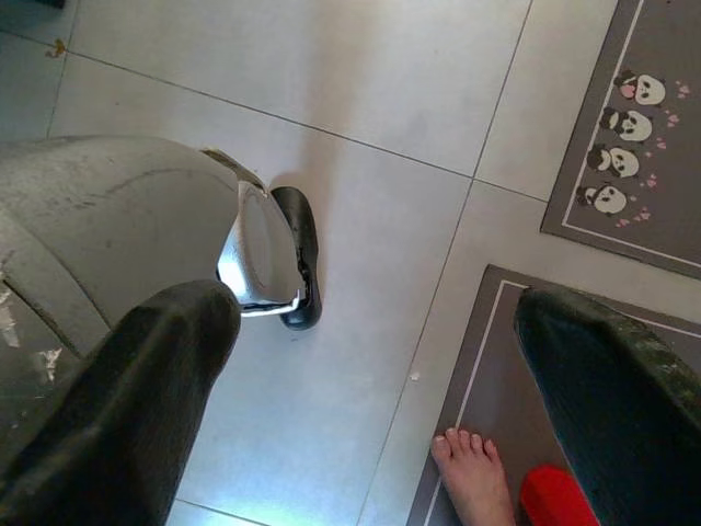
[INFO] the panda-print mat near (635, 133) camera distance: 23.0 in
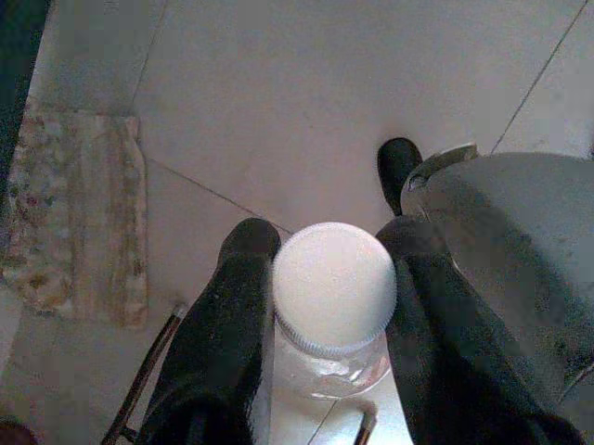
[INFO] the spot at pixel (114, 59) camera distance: 25.4 in
